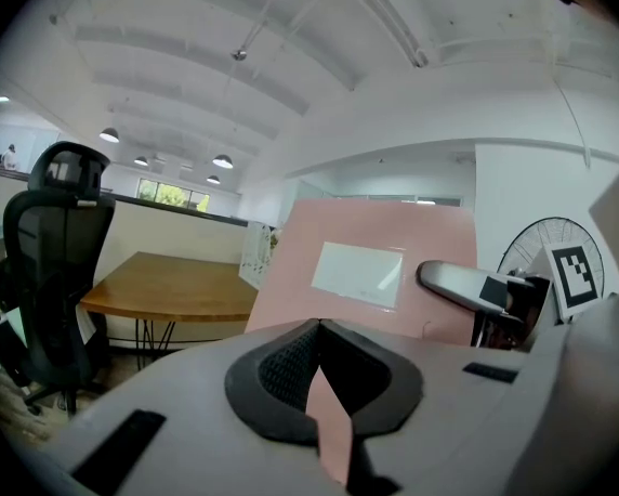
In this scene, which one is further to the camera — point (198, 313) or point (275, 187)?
point (275, 187)

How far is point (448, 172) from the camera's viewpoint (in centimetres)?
234.0

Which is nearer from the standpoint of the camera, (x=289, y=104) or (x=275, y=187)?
(x=289, y=104)

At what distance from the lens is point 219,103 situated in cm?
266.9

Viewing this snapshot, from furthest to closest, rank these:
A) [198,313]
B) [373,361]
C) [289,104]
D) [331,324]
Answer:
[289,104]
[198,313]
[331,324]
[373,361]

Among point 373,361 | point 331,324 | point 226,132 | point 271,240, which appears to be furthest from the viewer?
point 226,132

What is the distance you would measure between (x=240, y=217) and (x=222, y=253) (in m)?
4.994

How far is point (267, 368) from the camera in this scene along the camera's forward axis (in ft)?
0.205

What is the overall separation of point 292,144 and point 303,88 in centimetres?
117.4

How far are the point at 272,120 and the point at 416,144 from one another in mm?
3532

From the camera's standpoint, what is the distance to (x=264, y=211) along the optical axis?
4.272 m

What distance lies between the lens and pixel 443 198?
2.462 meters

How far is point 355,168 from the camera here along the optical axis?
12.546 ft

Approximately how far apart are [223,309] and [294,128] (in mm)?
3966

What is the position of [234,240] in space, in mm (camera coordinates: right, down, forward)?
(-494, -43, 1026)

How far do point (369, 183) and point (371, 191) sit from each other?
20.2cm

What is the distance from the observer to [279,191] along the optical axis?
385.1 cm

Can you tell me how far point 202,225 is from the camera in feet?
2.958

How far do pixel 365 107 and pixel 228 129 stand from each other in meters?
3.722

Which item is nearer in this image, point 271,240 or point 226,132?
point 271,240

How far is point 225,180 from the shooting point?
218.24 inches

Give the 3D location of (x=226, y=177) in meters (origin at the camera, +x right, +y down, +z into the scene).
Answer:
(-3.124, -2.612, 5.463)

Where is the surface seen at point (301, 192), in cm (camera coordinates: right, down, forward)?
(-22.3, -146.9, 415.1)
